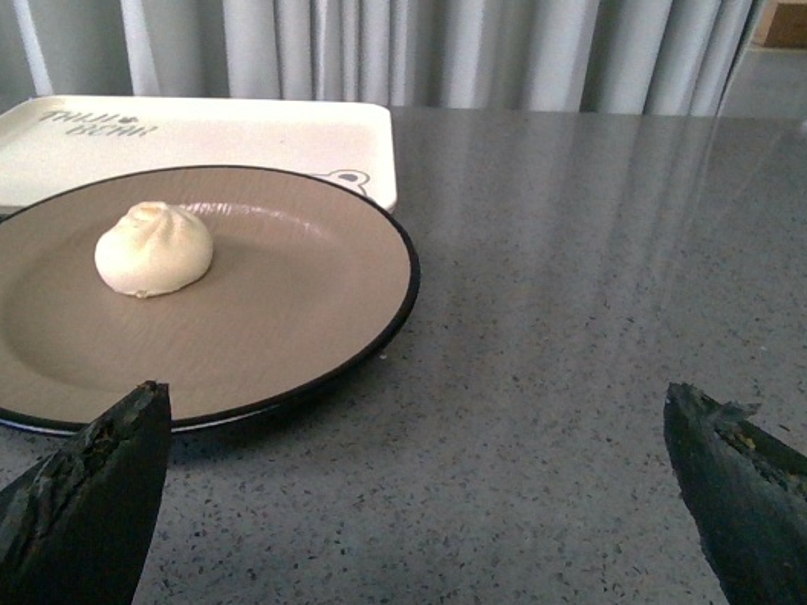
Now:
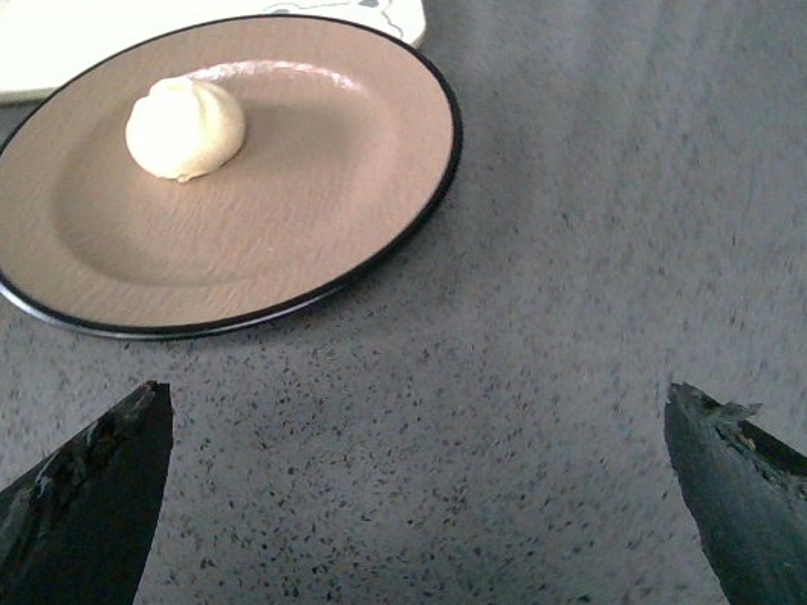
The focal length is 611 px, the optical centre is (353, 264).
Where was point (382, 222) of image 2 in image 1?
[331, 351]
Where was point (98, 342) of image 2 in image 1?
[10, 450]
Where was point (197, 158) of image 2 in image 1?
[160, 276]
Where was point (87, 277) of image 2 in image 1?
[17, 370]
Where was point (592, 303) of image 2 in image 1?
[538, 464]
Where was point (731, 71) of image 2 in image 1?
[673, 268]
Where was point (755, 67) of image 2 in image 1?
[694, 269]
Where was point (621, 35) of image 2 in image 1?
[574, 229]
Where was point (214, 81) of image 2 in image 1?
[191, 213]
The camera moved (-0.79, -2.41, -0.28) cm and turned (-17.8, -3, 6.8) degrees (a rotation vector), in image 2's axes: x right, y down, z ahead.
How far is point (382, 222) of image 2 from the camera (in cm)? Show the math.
Same point in image 1: (331, 351)
Lens distortion: small
Corrected for the turn = (331, 351) rotated by (17.8, 3, -6.8) degrees = (362, 160)
Parallax in y = 160 - 222 = -62 px
Pixels from centre = 160 - 264 = -104 px
Depth = (focal length · move down - pixels from centre · move ahead) / parallax = (611 · (-2.41) - (-104) · (-0.28)) / (-62) = (-1472.51 - 29.12) / (-62) = -1501.63 / (-62) = 24.2 cm
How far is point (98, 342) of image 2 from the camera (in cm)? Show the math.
Same point in image 1: (10, 450)
Lens distortion: small
Corrected for the turn = (10, 450) rotated by (17.8, 3, -6.8) degrees = (79, 287)
Parallax in y = 287 - 342 = -55 px
Pixels from centre = 287 - 264 = 23 px
Depth = (focal length · move down - pixels from centre · move ahead) / parallax = (611 · (-2.41) - 23 · (-0.28)) / (-55) = (-1472.51 - (-6.44)) / (-55) = -1466.07 / (-55) = 26.7 cm
